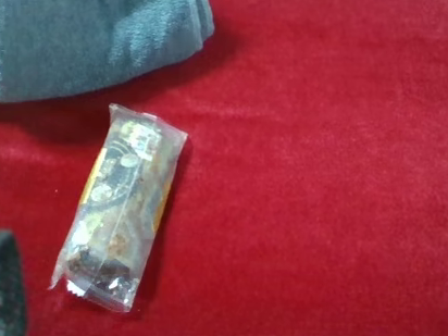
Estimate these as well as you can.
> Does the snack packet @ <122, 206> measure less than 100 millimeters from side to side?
yes
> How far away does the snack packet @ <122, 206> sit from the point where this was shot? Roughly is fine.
about 40 centimeters
